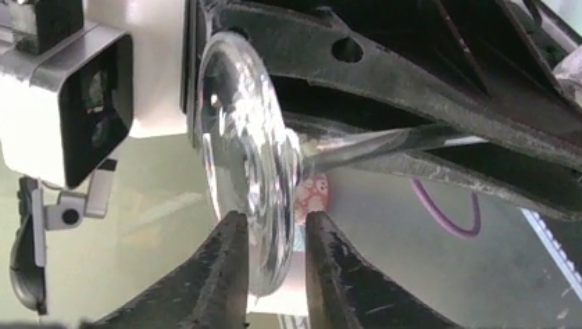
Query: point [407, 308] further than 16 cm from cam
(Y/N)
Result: N
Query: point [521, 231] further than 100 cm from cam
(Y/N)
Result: N
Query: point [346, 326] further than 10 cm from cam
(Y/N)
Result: N
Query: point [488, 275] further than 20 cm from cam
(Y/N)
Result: Y
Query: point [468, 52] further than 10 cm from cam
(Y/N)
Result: Y
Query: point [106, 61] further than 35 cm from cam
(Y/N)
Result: N
